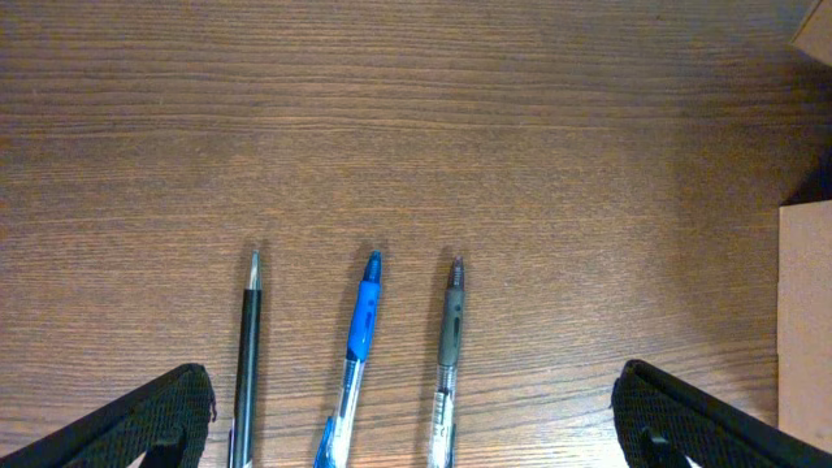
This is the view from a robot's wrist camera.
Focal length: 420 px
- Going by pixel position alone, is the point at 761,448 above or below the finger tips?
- Below.
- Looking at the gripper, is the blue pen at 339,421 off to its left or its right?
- Left.
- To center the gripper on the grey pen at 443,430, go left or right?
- Right.
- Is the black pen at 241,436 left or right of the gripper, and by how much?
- Left 8.8 cm.
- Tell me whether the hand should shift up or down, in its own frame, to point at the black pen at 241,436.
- Down.
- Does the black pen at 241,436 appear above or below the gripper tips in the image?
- Below.
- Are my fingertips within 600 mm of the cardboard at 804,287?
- Yes.
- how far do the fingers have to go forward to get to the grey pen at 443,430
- 8.2 cm.
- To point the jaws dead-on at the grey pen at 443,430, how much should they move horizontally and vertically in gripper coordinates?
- Right 1.5 cm, down 11.7 cm.
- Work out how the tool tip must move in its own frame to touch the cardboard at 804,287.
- Right 21.8 cm, down 5.8 cm, forward 12.7 cm.
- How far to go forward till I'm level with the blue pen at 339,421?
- 8.2 cm.
